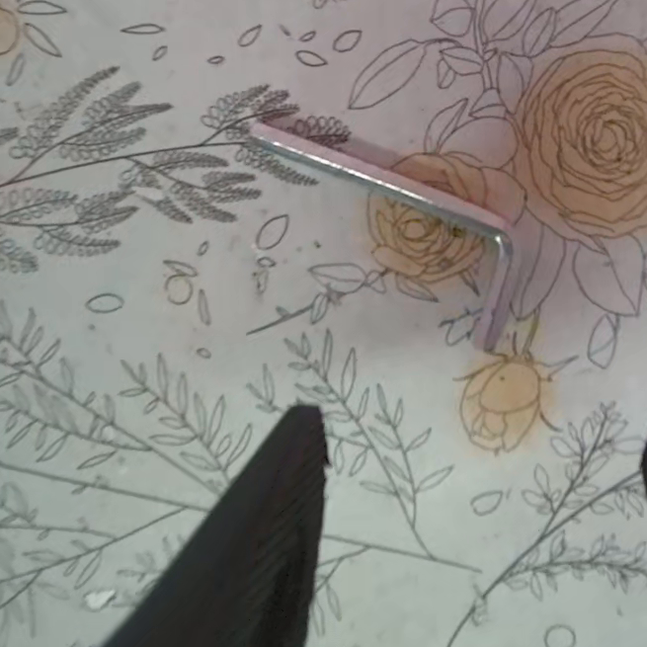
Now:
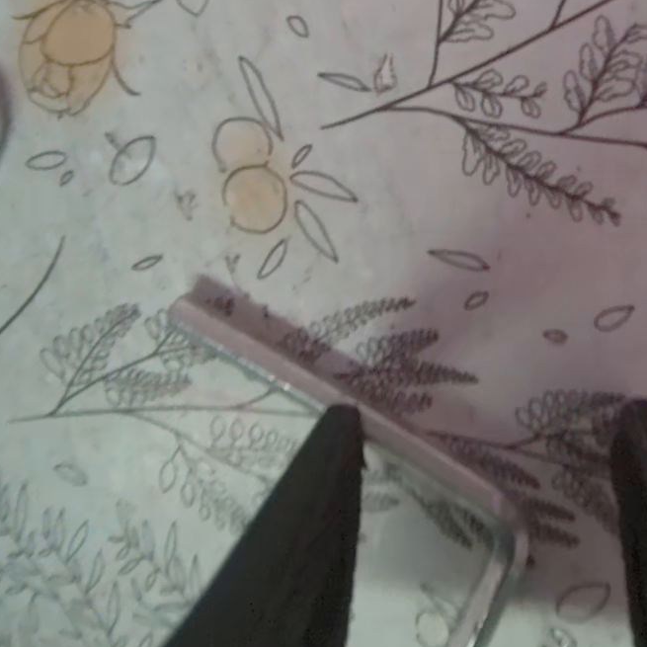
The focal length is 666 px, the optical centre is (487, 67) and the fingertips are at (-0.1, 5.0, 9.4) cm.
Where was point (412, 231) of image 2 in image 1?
[107, 20]
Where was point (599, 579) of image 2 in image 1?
[280, 213]
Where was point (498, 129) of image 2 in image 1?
out of view
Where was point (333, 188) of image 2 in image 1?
[48, 7]
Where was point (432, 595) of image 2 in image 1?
[172, 265]
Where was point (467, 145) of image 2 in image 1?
out of view
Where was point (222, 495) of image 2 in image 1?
[12, 248]
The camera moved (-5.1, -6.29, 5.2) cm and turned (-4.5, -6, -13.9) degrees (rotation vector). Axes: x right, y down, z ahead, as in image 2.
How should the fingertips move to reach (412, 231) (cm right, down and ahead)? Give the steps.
Same point in image 1: (107, 20)
Lens distortion: small
Corrected for the turn = (107, 20) rotated by (4.5, 6, 13.9) degrees = (217, -108)
Disparity in y = -108 − 231 = -339 px
Pixels from centre = -108 − 67 = -175 px
Depth = (focal length × move down − pixels from centre × move ahead) ÷ disparity = (666 × (-6.29) − (-175) × 5.2) ÷ (-339) = (-4189.14 − (-910)) ÷ (-339) = -3279.14 ÷ (-339) = 9.7 cm
Right of the camera ≈ -1.1 cm
Down from the camera ≈ 2.2 cm
From the fingertips = (right, down, depth) − fingertips = (-1.1, 2.2, 9.7) − (-0.1, 5.0, 9.4) = (-1.0, -2.8, 0.3) cm
Between the fingers? no
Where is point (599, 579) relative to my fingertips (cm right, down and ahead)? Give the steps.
Same point in image 1: (280, 213)
Lens distortion: small
Corrected for the turn = (280, 213) rotated by (4.5, 6, 13.9) degrees = (334, 113)
Disparity in y = 113 − 579 = -466 px
Pixels from centre = 113 − 67 = 46 px
Depth = (focal length × move down − pixels from centre × move ahead) ÷ disparity = (666 × (-6.29) − 46 × 5.2) ÷ (-466) = (-4189.14 − 239.2) ÷ (-466) = -4428.34 ÷ (-466) = 9.5 cm
Right of the camera ≈ 1.6 cm
Down from the camera ≈ 6.9 cm
From the fingertips = (right, down, depth) − fingertips = (1.6, 6.9, 9.5) − (-0.1, 5.0, 9.4) = (1.7, 1.9, 0.1) cm
Between the fingers? maybe
